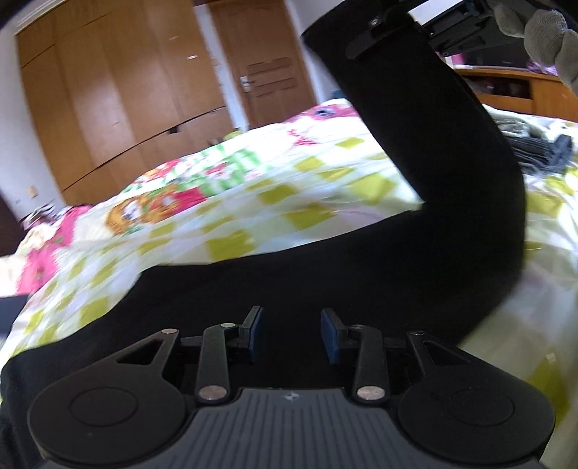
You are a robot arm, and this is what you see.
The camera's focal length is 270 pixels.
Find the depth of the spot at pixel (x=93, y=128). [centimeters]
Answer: Approximately 152.2 centimeters
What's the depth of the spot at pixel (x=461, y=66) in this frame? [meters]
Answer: Approximately 0.963 meters
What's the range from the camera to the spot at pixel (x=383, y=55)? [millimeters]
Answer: Approximately 128 millimeters
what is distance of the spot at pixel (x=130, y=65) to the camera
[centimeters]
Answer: Approximately 143.6 centimeters
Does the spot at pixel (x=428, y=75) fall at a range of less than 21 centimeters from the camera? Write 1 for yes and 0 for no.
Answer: 1
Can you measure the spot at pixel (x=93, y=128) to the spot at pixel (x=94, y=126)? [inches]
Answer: Approximately 0.9 inches
